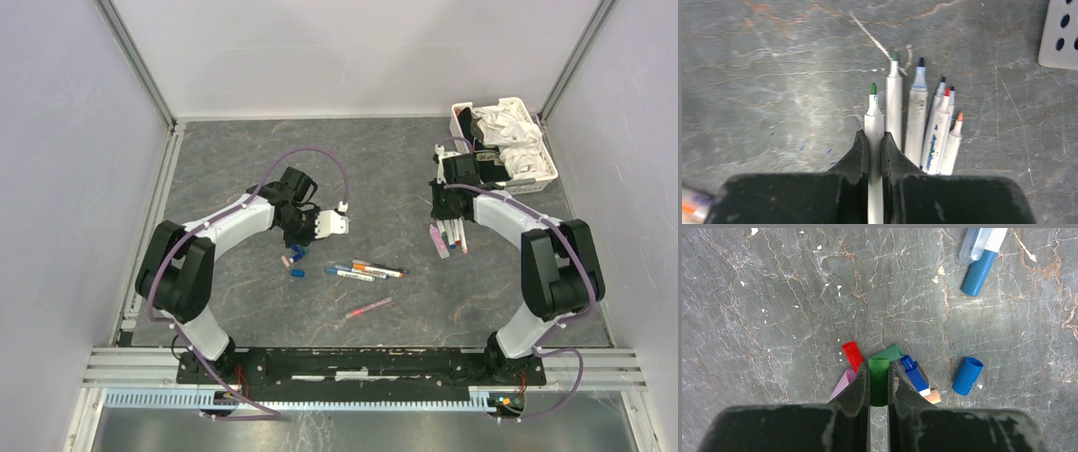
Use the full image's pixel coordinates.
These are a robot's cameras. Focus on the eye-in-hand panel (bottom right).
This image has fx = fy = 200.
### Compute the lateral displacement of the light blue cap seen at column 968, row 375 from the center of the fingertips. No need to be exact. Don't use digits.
Right by seven centimetres.

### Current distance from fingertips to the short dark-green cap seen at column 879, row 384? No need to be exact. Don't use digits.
Four centimetres.

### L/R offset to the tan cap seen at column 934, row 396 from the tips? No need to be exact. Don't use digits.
Right by five centimetres.

